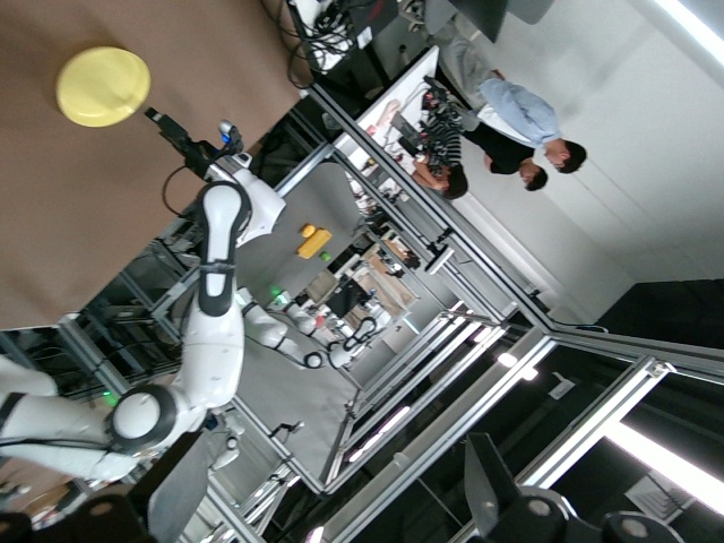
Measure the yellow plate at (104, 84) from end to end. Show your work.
True span ~ 17.9 cm
Endpoints: (57, 86), (149, 86)
Span in pixels = 149 - 57 = 92 px
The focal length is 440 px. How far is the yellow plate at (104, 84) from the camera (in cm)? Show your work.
Distance = focal length * true span / span in pixels = 440 * 17.9 / 92 = 85.6 cm
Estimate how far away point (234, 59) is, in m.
1.109
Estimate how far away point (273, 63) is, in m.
1.244
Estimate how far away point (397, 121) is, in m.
2.373
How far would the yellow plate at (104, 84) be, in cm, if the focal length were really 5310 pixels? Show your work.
Distance = focal length * true span / span in pixels = 5310 * 17.9 / 92 = 1033.1 cm
